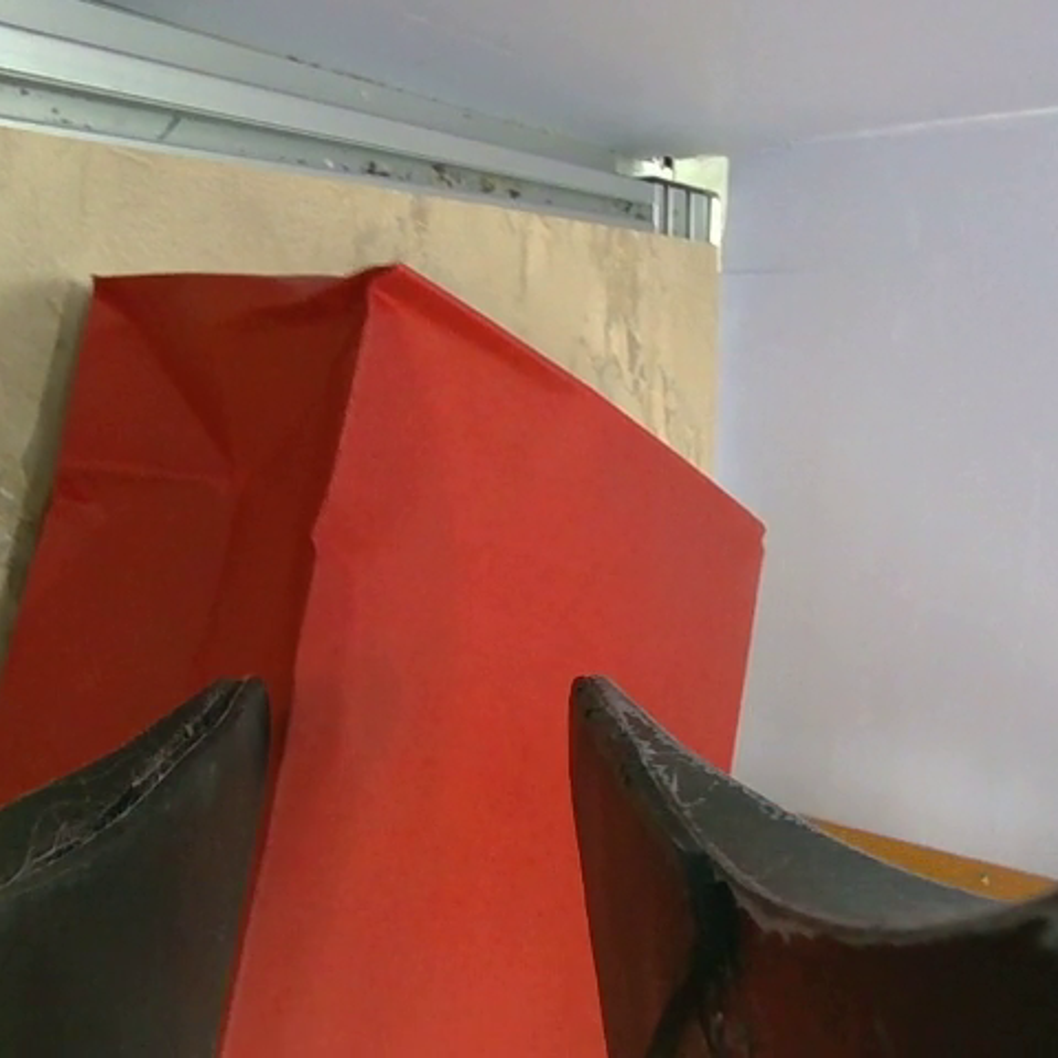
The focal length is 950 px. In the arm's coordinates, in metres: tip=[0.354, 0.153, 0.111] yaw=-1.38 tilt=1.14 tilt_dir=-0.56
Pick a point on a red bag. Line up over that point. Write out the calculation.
Red bag: pixel (369, 519)
Going straight down, the gripper lands at: (341, 677)
Error right in the image ≈ 0.006 m
Error up in the image ≈ 0.025 m
Image right, in the arm's axes = (cos(yaw), sin(yaw)) = (cos(-1.38), sin(-1.38)) = (0.190, -0.982)
Image up, in the arm's axes = (-sin(yaw), cos(yaw)) = (0.982, 0.190)
Move = error right × image right + error up × image up = 0.006 × (0.190, -0.982) + 0.025 × (0.982, 0.190) = (0.026, -0.001) m
Goal = tip + move = (0.354, 0.153) + (0.026, -0.001) = (0.380, 0.152) m
Length of the move = √(0.026² + (-0.001)²) = 0.026 m
Lined up already (within 0.02 m)? 0.026 ≥ 0.02, so no
